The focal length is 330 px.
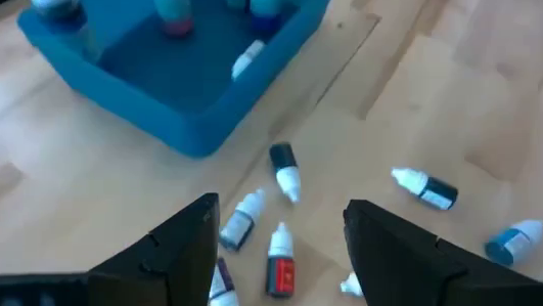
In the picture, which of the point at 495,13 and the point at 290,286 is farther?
the point at 495,13

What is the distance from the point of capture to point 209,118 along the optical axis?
0.23 m

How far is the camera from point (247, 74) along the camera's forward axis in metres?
0.26

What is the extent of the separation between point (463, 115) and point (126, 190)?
1.075 feet

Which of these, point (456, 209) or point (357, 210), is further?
point (456, 209)

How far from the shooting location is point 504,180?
0.30 metres

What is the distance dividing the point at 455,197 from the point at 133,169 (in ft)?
0.84

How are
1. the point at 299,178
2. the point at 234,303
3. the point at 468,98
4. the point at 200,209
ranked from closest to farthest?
the point at 200,209 < the point at 234,303 < the point at 299,178 < the point at 468,98

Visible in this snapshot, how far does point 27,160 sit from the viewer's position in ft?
0.86

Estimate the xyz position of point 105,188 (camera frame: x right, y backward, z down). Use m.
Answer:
(-0.132, -0.257, 0.029)

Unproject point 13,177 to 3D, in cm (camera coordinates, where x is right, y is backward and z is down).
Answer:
(-20.8, -25.4, 2.0)

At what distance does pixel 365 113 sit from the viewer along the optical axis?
1.083ft

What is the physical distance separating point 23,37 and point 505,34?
57.1 cm

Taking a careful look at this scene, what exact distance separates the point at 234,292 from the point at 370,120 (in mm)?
204

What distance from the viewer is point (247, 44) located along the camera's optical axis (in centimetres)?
36.8

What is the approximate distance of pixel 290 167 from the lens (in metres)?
0.26

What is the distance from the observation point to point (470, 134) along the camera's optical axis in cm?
32.7
